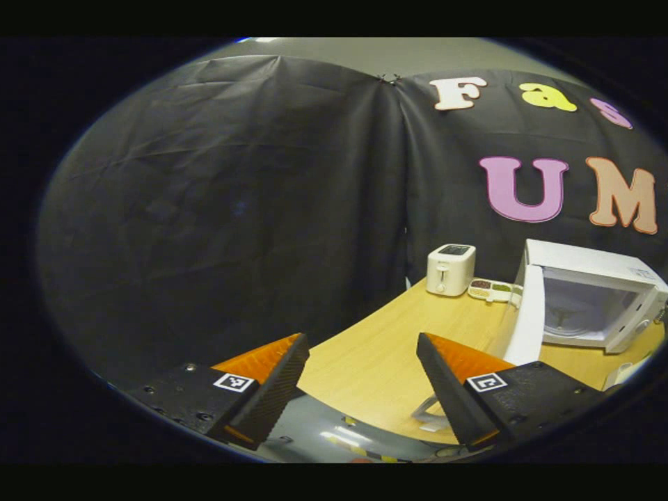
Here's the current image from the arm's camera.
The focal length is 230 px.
For this image, determine the depth of point <362, 90>. No need to be exact. -> 0.64 m
How far off is point <398, 280> from whoever took this picture? No need to be exact. -> 0.90 m
Tell me the distance from the viewpoint to point <494, 211>. No need to be exact. -> 0.61 m
Report the depth value at point <496, 136>. No need to be exact. -> 0.51 m
